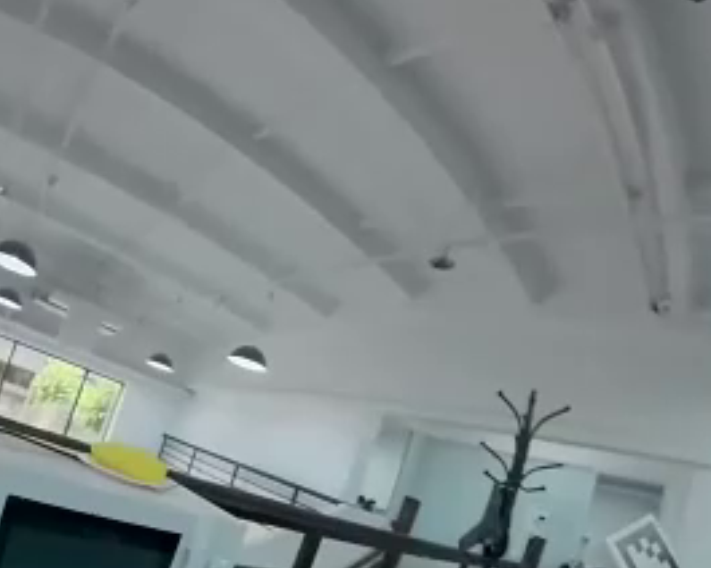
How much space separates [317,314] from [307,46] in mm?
3918

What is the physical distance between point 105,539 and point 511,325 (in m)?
5.165

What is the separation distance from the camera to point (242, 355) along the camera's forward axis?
5.047 metres

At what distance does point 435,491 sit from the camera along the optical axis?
17.619ft

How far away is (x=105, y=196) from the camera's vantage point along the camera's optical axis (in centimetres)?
445.8

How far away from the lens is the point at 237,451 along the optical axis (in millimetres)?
5506

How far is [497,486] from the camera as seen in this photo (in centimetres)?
153.6

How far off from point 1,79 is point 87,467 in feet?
14.579

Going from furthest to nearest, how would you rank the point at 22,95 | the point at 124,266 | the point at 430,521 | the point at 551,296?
the point at 124,266 > the point at 430,521 > the point at 551,296 > the point at 22,95

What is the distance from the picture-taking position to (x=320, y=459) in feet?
17.086

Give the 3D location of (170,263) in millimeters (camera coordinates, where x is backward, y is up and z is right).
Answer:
(-5625, 402, -2611)

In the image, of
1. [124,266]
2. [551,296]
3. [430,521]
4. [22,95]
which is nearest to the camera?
[22,95]

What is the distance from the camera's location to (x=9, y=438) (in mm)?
432

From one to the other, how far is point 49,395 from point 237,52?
549.0 centimetres

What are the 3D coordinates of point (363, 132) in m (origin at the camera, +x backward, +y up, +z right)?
(-3.493, 1.215, 0.102)

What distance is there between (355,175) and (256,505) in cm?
338.7

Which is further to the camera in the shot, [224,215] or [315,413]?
[315,413]

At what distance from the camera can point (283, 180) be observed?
3.949 m

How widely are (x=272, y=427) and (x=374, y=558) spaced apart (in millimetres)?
2531

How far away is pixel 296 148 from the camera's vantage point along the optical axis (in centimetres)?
382.0

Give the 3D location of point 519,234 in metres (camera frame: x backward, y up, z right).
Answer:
(-3.636, 0.437, 1.346)

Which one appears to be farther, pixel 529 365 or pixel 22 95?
pixel 529 365

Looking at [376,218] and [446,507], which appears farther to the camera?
[446,507]
